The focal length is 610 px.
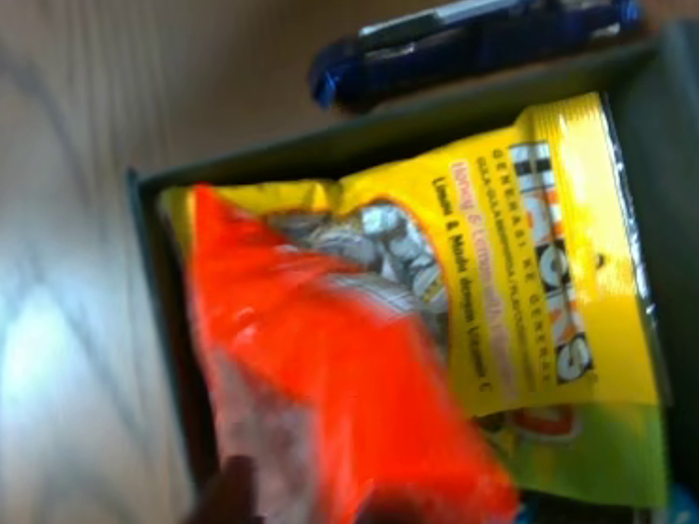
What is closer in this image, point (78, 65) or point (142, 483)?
point (142, 483)

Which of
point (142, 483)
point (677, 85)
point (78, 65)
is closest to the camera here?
point (677, 85)

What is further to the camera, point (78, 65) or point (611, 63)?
point (78, 65)

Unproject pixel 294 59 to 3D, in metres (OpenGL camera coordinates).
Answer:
(-0.026, 0.095, -0.289)

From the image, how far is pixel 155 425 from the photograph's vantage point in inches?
10.75

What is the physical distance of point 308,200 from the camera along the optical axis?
219mm

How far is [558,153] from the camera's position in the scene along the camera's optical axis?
0.22 meters

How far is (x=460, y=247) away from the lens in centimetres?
21.8

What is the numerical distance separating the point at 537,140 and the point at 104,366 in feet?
0.69

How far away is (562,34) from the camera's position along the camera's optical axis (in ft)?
0.86

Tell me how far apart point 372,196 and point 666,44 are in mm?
105

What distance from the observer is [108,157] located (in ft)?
0.94

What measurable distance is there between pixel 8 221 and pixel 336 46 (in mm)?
178

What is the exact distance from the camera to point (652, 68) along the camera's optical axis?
20.7cm

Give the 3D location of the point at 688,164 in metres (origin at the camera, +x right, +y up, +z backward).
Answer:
(0.105, 0.030, -0.201)

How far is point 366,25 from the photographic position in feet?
0.95

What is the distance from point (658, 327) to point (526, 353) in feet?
0.15

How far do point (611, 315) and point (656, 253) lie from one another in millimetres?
26

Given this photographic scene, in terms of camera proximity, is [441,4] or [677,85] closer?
[677,85]

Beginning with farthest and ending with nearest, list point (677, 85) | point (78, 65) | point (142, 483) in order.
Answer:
point (78, 65)
point (142, 483)
point (677, 85)

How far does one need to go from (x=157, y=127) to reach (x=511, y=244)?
0.570 feet

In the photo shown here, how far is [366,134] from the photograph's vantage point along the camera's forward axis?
0.696 feet

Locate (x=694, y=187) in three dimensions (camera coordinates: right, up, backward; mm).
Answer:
(107, 23, -201)
